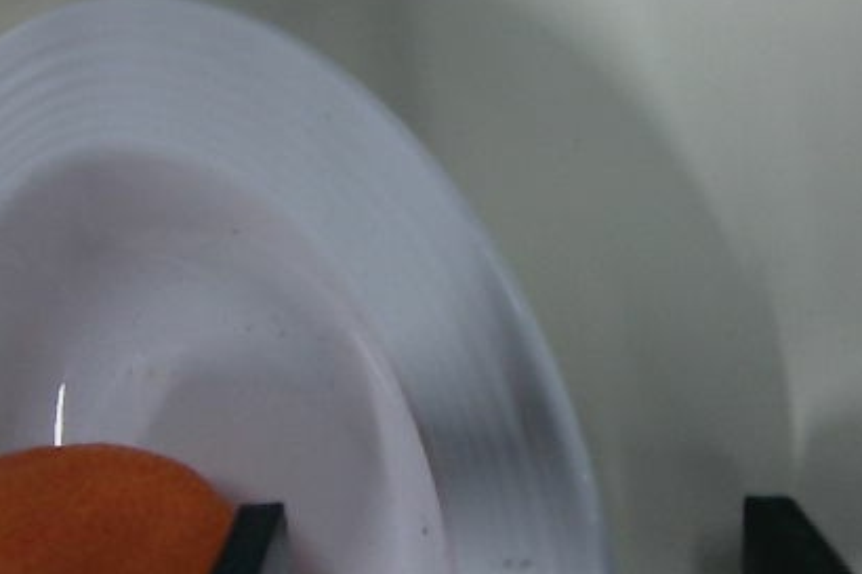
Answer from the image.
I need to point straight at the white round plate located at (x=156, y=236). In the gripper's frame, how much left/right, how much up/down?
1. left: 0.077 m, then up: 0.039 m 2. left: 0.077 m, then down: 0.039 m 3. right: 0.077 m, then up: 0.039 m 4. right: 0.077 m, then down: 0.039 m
1
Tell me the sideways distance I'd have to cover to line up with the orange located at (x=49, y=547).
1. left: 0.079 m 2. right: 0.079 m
1
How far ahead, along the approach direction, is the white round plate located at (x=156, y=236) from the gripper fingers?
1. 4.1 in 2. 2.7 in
2
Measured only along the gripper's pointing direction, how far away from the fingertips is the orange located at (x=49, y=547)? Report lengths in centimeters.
0.7 cm.
